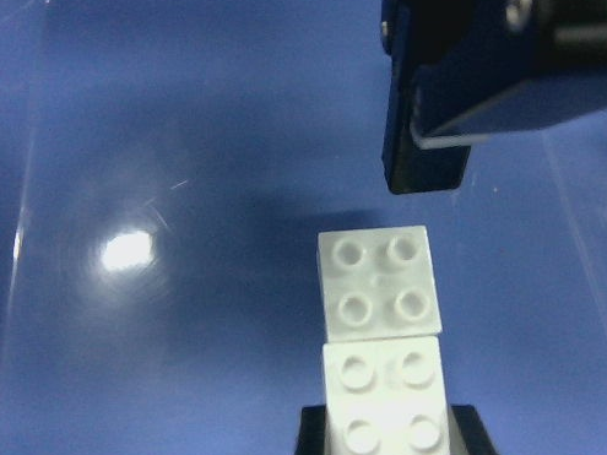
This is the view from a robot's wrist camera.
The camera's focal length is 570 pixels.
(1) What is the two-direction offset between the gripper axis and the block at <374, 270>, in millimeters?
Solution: Left 4 mm, up 48 mm.
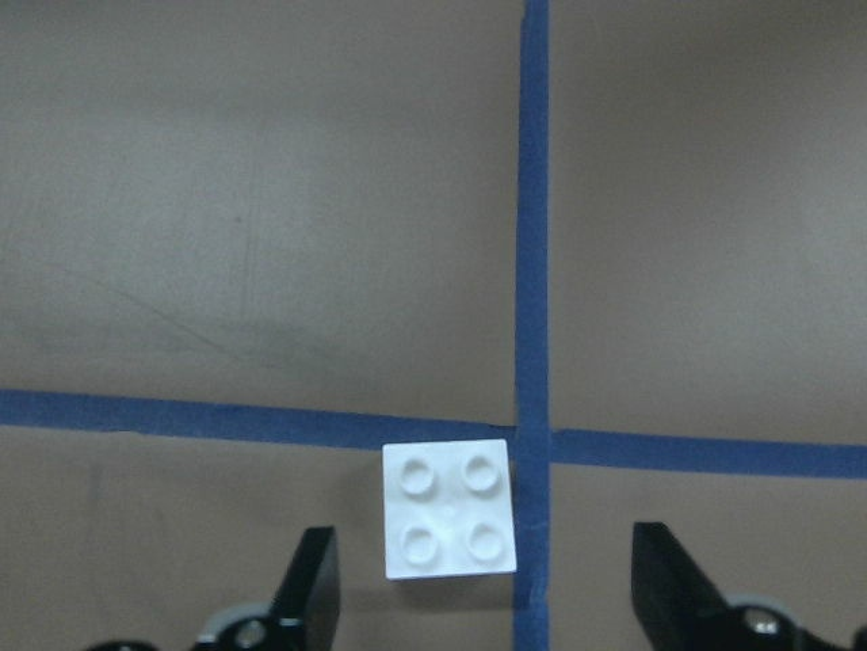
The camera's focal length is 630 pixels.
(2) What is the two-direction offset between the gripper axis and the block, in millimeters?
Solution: Left 9 mm, up 16 mm.
